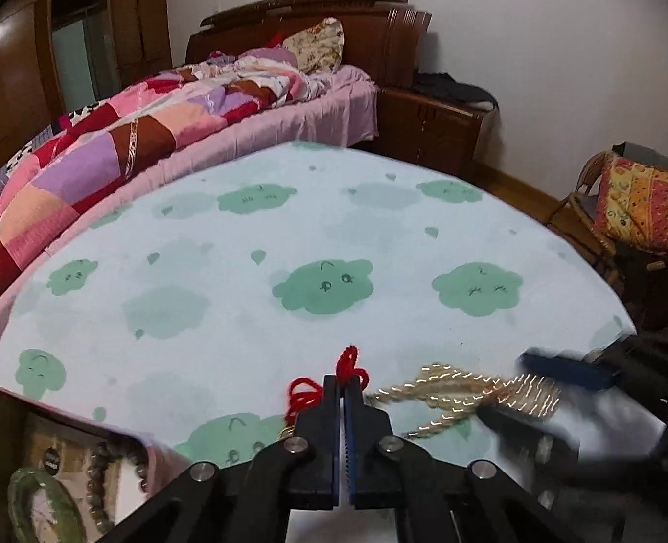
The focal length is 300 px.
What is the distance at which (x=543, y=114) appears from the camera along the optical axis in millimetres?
1157

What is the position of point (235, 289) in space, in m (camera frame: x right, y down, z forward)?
(-0.066, 0.011, 0.193)

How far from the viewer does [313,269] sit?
0.20 metres

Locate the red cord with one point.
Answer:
(348, 363)

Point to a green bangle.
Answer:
(41, 522)

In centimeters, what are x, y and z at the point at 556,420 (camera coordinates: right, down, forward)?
(13.0, 8.1, 12.3)

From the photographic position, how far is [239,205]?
25.5 cm

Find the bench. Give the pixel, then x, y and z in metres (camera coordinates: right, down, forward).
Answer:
(237, 243), at (-0.074, -0.022, 0.222)

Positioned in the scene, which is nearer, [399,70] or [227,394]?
[227,394]

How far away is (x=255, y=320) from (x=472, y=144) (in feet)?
4.52

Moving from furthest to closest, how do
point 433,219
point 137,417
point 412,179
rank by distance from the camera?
1. point 412,179
2. point 433,219
3. point 137,417

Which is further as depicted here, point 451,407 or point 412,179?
point 412,179

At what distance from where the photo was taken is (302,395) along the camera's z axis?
0.465 feet

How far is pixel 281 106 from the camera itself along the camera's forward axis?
102.1 cm

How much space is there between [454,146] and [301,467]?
1.47m

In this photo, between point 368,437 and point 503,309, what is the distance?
14.6 centimetres

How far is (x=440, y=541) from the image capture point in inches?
1.49

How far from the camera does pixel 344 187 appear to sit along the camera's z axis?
271 millimetres

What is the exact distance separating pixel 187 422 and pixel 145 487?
0.04 meters

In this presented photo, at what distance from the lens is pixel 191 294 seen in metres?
0.19
